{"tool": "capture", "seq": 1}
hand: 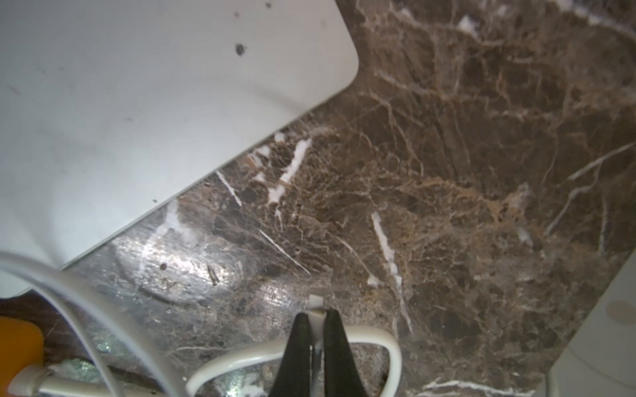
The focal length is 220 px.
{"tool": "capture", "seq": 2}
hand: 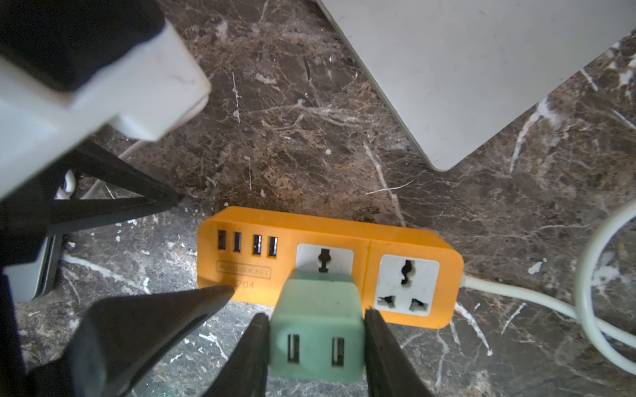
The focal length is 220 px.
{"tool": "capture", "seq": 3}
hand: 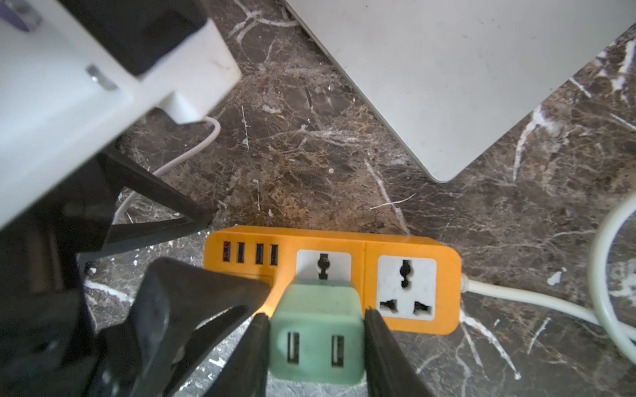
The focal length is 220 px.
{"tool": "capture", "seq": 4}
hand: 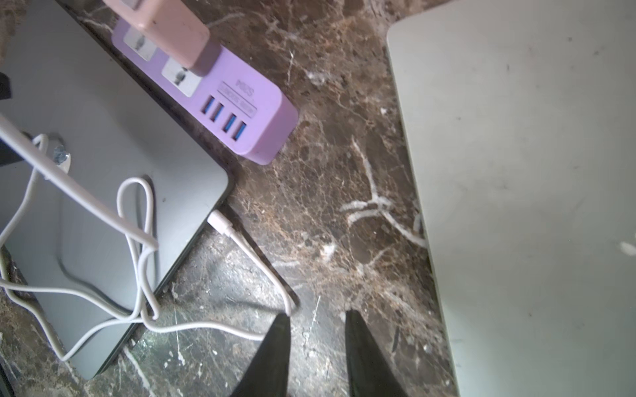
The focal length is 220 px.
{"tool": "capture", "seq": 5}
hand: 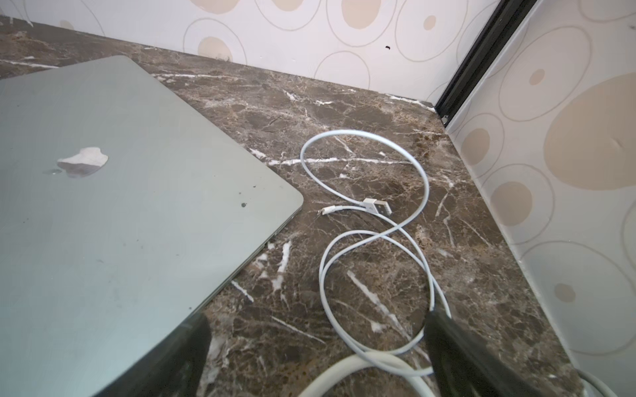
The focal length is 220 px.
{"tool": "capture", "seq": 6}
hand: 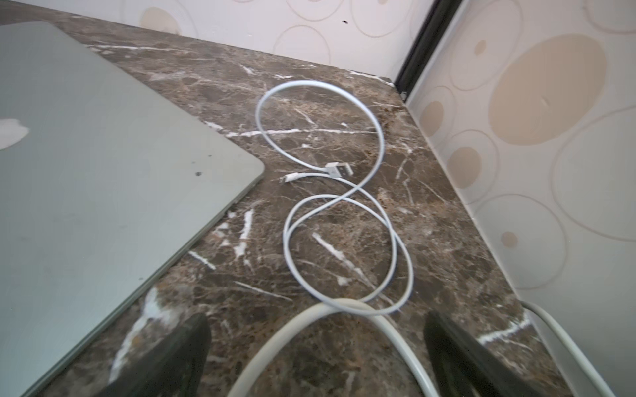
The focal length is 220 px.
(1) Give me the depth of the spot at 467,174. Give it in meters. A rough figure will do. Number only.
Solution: 0.33
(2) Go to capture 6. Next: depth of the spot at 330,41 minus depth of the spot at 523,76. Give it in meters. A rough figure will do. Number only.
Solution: 0.13
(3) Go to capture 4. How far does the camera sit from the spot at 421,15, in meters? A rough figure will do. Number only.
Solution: 0.14
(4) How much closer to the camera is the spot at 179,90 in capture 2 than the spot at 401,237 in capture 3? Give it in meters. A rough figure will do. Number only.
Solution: 0.09
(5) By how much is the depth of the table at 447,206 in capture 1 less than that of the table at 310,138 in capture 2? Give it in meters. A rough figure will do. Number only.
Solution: 0.03
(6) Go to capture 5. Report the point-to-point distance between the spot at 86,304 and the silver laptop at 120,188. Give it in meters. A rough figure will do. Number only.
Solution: 0.08
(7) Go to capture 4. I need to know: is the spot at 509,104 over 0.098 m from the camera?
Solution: yes
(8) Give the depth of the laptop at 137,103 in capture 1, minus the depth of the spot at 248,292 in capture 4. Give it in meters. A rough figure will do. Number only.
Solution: -0.08
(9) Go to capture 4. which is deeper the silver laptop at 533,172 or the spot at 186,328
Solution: spot at 186,328
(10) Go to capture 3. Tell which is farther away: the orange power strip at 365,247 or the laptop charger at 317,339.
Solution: orange power strip
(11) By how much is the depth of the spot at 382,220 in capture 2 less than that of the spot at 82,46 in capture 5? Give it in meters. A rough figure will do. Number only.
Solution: 0.13
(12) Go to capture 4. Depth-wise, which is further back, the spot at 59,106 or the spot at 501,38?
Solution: spot at 59,106
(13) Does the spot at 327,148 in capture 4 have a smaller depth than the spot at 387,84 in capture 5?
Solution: yes
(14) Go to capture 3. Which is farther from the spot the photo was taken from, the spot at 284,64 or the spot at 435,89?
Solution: spot at 284,64
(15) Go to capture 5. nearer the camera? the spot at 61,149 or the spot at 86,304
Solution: spot at 86,304
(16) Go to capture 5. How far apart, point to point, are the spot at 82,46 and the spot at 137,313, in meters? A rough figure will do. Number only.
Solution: 0.37
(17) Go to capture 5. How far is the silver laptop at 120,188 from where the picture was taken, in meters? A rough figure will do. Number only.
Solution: 0.17
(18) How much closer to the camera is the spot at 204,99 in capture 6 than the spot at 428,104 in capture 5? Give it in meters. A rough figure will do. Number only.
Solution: 0.14
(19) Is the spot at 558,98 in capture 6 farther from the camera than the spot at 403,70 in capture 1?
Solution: yes
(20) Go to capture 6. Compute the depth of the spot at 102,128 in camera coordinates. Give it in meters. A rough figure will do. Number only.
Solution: 0.18
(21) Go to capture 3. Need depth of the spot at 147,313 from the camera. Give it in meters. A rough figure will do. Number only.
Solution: 0.07
